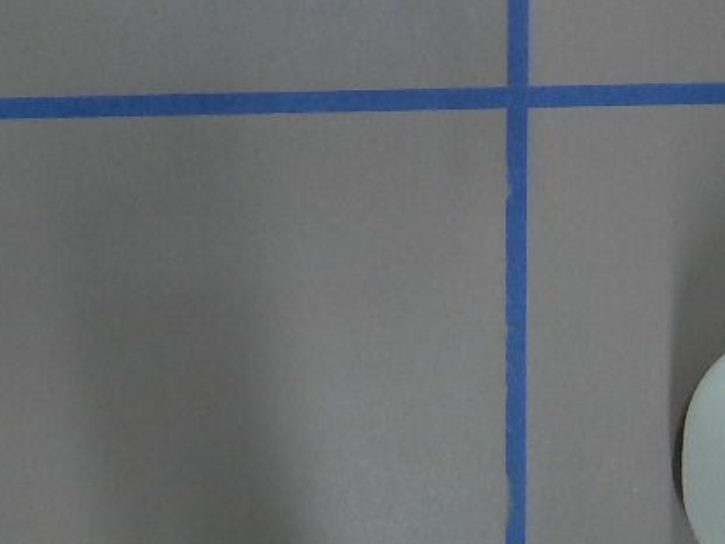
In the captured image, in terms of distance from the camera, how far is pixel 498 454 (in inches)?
15.26

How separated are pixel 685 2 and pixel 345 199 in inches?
7.20

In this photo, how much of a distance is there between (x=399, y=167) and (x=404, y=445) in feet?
0.44

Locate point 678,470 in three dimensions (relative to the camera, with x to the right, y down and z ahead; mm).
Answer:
(153, 96, 389)

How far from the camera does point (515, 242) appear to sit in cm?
38.7

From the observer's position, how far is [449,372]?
0.39 m

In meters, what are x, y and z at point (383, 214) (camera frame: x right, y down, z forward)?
(0.010, -0.027, 0.386)

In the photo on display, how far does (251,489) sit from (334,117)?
0.18 m

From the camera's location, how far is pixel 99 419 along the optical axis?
15.16 inches

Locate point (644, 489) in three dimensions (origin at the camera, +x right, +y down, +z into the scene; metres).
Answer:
(0.136, 0.105, 0.388)

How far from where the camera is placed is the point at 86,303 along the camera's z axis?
0.38 m

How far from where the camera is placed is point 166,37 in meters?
0.38

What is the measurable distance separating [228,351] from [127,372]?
50mm

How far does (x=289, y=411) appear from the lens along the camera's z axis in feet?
1.27

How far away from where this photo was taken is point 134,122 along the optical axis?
0.38 metres

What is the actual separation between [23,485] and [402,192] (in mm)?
234

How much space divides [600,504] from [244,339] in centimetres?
19.0

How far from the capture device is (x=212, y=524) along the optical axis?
38.6 cm
